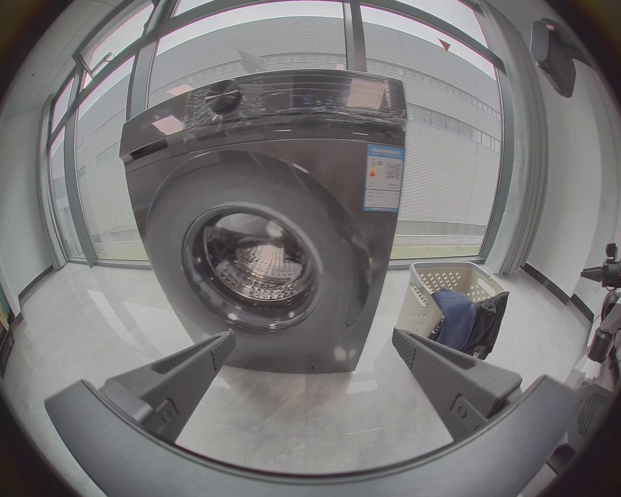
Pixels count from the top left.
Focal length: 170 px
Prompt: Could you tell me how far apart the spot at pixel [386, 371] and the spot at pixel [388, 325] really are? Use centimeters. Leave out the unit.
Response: 25.4

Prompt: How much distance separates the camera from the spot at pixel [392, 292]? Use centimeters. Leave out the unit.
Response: 96.1

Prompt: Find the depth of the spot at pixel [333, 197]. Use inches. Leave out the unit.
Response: 10.6

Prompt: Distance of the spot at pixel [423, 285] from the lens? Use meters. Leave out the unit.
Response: 0.476

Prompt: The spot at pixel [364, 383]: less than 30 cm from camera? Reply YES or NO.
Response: NO

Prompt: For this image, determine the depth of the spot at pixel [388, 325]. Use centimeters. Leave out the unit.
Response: 74.4

